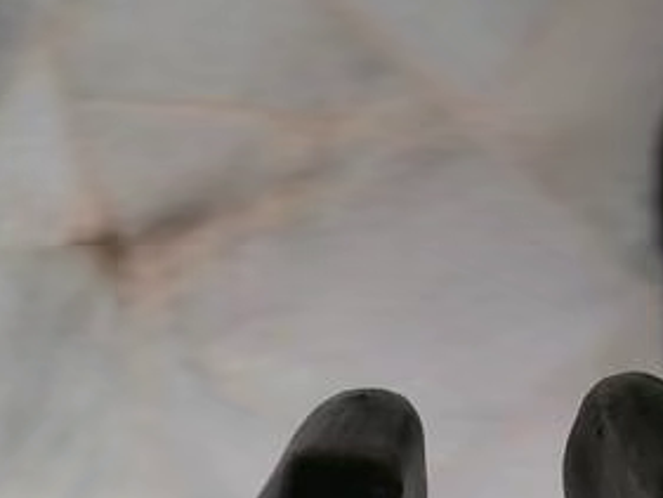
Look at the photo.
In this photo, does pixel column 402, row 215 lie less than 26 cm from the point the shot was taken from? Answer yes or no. no
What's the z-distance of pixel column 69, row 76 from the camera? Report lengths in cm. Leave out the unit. 69.2
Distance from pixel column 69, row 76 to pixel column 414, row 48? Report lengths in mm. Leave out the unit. 239
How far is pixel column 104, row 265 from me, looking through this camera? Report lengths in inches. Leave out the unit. 27.4
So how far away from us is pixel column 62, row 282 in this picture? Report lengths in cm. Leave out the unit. 70.7
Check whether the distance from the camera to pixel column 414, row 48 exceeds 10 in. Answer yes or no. yes
